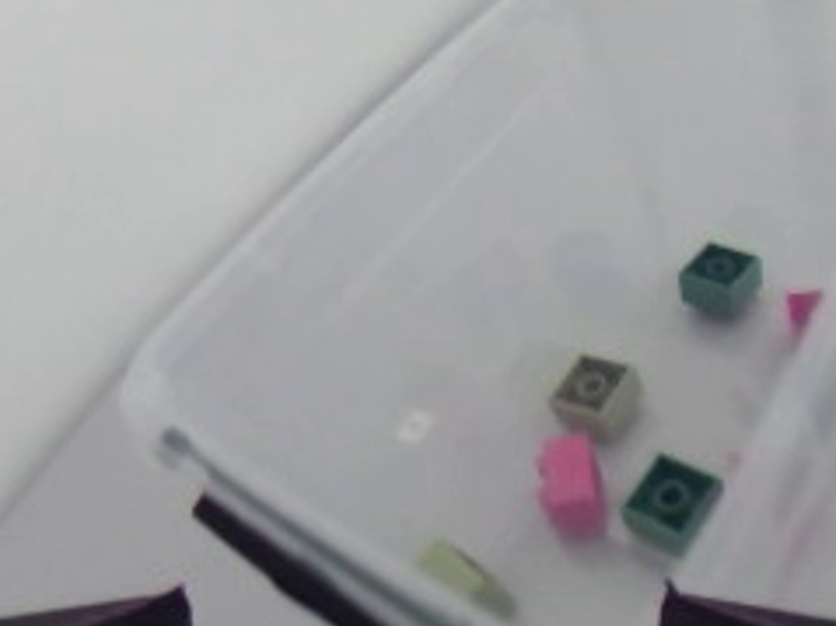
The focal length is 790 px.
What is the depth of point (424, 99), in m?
0.286
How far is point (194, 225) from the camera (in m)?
0.592
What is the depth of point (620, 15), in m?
0.320
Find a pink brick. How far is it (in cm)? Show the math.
Location: (575, 505)
Edges: (560, 439), (580, 535)
Size in the image = √((580 − 560)² + (535 − 439)²) = 98 px
Actual size ≈ 4.2 cm
Depth = focal length × actual size ÷ size in the image = 790 × 4.2 ÷ 98 = 33.9 cm
